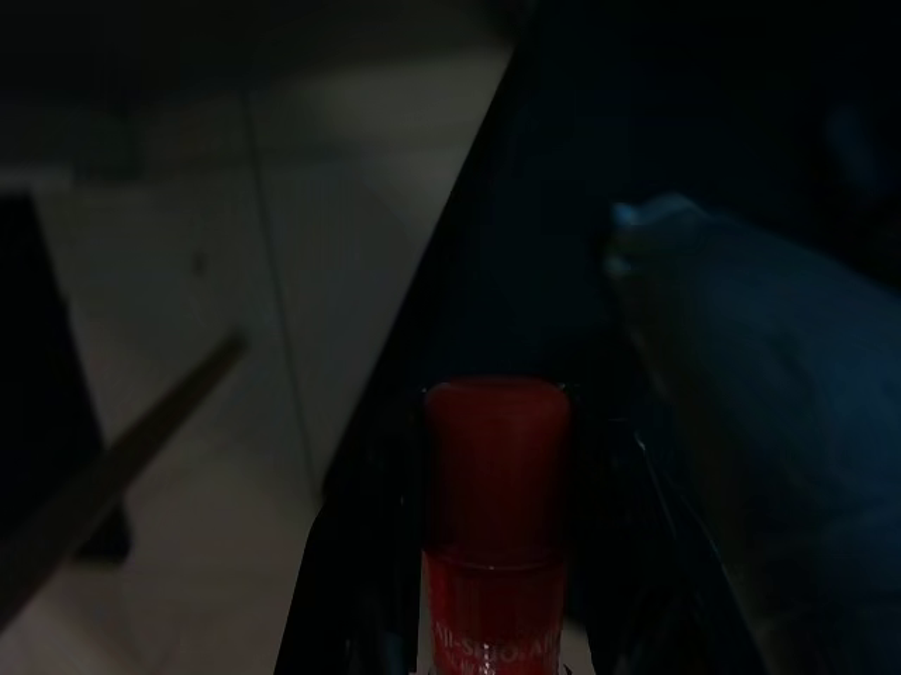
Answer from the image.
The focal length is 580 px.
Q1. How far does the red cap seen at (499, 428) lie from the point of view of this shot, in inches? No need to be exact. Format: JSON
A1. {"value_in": 4}

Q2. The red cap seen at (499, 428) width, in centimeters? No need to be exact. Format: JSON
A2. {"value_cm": 2}

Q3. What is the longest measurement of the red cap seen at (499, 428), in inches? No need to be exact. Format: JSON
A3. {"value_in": 1}

